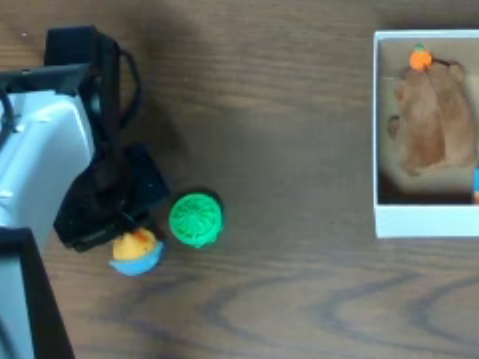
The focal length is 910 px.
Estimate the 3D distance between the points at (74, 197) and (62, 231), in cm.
5.2
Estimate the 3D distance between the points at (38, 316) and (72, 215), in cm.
34.8
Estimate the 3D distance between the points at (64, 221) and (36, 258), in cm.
33.8
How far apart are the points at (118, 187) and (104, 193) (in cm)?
1.3
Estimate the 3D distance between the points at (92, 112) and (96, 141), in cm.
2.2
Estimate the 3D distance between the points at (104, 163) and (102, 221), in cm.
10.1
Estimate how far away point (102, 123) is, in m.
0.659
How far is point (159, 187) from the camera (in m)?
0.812
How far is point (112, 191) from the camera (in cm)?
76.0
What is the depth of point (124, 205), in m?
0.791
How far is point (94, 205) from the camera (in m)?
0.764
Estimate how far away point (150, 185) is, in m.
0.812
